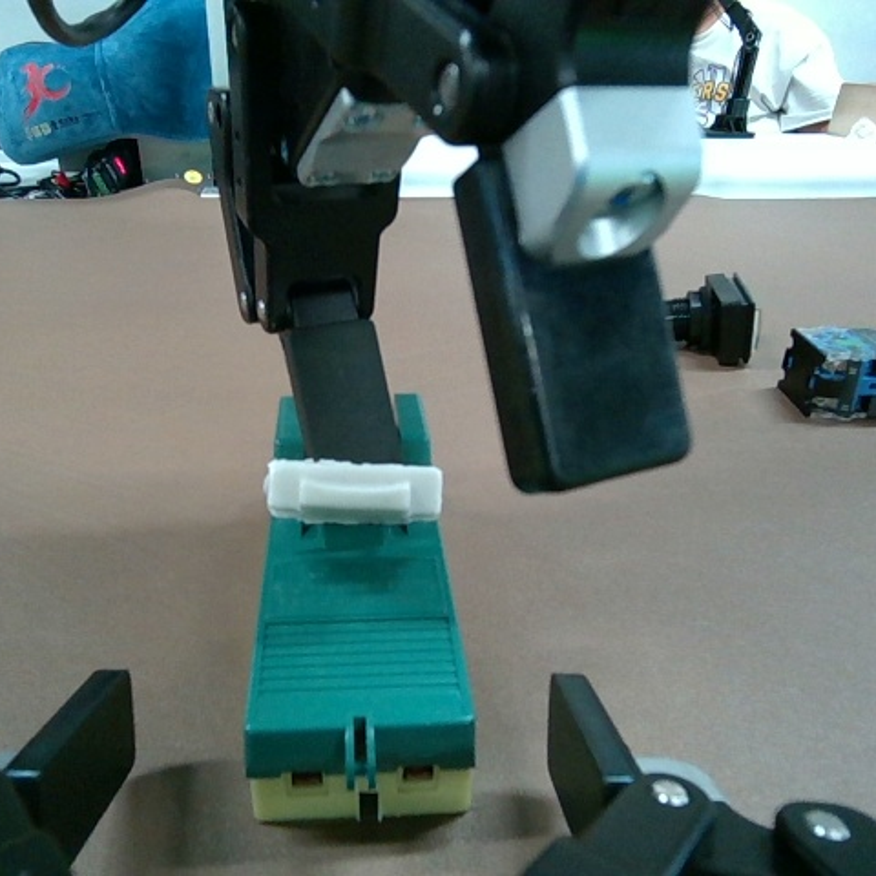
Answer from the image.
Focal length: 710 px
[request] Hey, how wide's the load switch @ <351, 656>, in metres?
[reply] about 0.041m
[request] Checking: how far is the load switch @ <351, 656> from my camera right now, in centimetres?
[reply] about 14.2cm
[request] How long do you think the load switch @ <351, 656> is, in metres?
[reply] about 0.067m
